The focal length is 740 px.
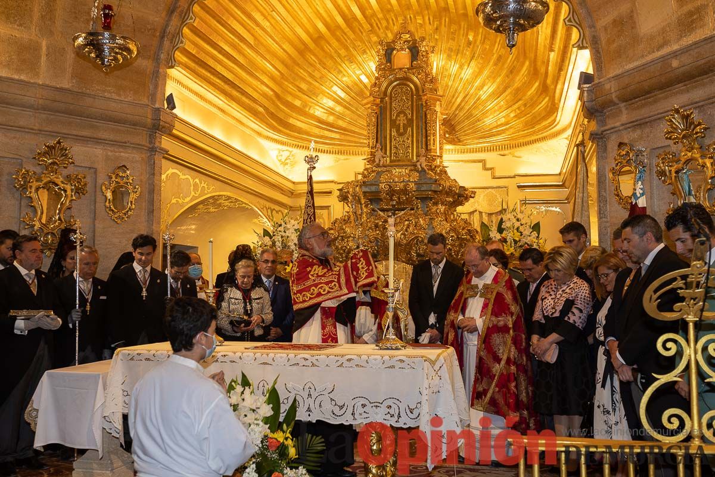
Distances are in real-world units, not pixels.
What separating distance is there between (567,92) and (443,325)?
5.95 m

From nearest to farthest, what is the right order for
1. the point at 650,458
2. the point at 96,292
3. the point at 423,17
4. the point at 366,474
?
the point at 650,458
the point at 366,474
the point at 96,292
the point at 423,17

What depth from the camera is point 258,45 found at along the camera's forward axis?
12.2m

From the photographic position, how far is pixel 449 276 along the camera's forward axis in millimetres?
6305

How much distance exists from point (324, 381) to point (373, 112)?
7.30 m

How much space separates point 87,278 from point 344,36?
8274mm

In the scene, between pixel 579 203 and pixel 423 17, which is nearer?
pixel 579 203

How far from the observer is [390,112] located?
10.6 m

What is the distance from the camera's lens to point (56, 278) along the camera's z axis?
20.1ft

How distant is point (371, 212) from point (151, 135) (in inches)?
140

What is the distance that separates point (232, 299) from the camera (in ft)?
17.0

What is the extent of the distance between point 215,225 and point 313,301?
823 centimetres

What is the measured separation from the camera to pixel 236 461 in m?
2.60

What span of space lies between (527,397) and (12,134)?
5132 mm

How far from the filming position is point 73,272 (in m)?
6.25

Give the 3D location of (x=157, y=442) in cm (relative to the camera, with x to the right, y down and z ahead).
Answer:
(-71, 72, 261)

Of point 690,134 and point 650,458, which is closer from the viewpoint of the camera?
point 650,458

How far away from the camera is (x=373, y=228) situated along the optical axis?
33.5 ft

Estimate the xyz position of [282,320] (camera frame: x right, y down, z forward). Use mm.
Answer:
(-612, 671, 6039)

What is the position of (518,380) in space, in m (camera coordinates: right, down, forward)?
(1.21, 1.07, 5.55)

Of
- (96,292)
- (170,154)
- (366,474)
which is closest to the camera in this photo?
(366,474)

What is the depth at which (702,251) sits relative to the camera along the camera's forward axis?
238 cm
